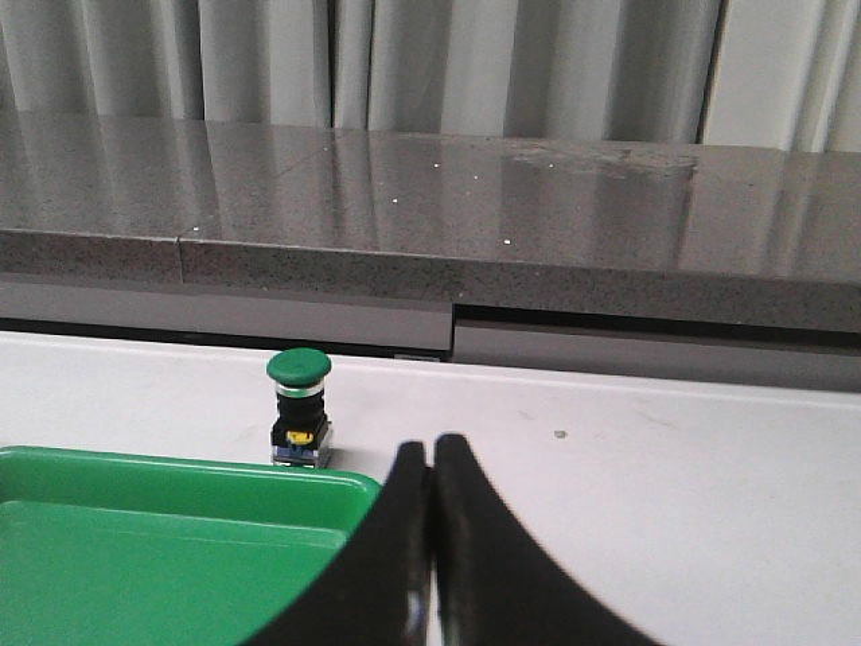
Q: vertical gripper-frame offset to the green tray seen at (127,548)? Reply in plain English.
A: 17.6 centimeters down in the tool frame.
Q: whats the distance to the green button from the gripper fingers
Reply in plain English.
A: Around 29.0 centimeters, I'd say.
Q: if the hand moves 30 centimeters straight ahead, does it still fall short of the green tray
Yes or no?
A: no
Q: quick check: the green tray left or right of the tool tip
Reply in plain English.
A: Pretty sure it's left.
